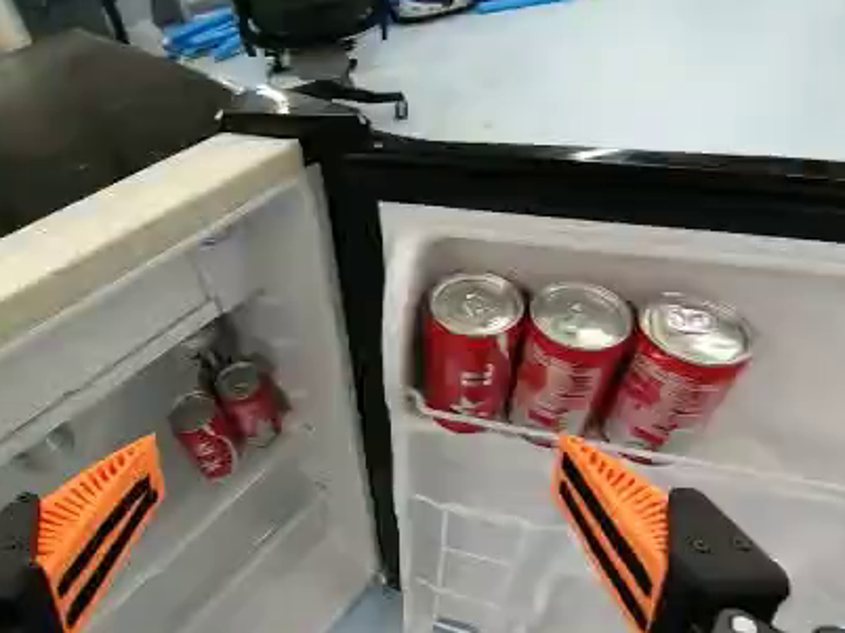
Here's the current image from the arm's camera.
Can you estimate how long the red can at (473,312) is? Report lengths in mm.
88 mm.

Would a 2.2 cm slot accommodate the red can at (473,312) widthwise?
No.

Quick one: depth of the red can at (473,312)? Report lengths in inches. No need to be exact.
11 in.

